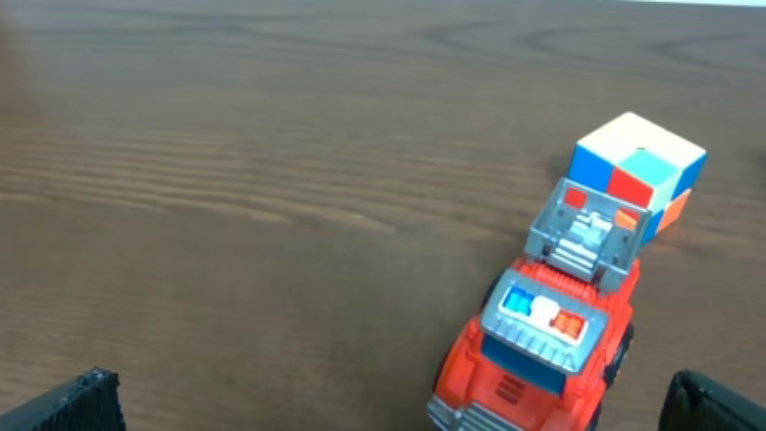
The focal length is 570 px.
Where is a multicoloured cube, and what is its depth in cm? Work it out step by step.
Pixel: (634, 160)
Endpoints: (576, 146), (685, 200)
Size in pixels = √((685 − 576)² + (200 − 146)²) = 122 px
Actual size ≈ 6.8 cm
Depth = focal length × actual size / size in pixels = 570 × 6.8 / 122 = 31.8 cm
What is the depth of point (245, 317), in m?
0.286
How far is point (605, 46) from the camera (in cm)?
49.3
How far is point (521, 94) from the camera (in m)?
0.435
